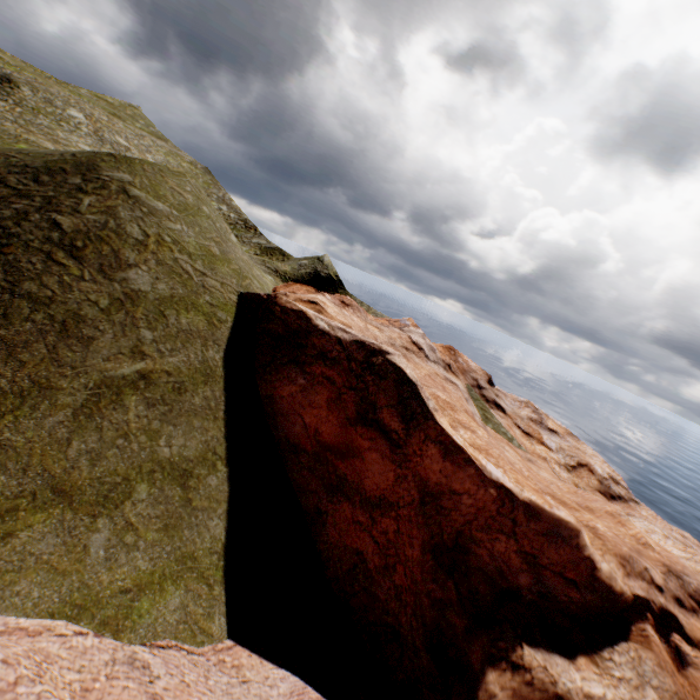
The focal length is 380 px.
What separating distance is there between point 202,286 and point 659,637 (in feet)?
93.2

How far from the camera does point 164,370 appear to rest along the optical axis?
16012mm

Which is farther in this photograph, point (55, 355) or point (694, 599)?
point (694, 599)

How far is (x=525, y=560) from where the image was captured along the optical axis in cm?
1751

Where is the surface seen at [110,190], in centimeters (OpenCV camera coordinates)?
(-1202, -803, 1867)

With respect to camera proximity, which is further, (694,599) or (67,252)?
(694,599)

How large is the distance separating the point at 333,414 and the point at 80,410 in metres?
10.0

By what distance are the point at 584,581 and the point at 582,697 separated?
14.6ft

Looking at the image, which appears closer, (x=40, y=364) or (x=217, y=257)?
(x=40, y=364)

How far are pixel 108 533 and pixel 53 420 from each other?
417cm

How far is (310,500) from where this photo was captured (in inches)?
703

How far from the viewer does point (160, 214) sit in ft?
64.8

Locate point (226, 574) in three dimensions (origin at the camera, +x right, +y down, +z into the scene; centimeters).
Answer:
(-447, 813, 1388)

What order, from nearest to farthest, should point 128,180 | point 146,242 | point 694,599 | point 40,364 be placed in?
point 40,364, point 146,242, point 128,180, point 694,599

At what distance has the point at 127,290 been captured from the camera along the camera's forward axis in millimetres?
16467

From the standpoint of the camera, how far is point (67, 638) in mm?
9908

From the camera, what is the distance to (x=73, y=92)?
178ft

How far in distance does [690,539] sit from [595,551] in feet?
79.3

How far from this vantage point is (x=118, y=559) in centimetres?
1189

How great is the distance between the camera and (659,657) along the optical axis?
1766cm

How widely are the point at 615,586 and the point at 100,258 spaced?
28508 millimetres

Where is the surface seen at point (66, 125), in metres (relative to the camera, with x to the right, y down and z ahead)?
(-28.92, -22.95, 37.84)

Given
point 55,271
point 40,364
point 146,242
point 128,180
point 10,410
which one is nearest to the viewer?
point 10,410
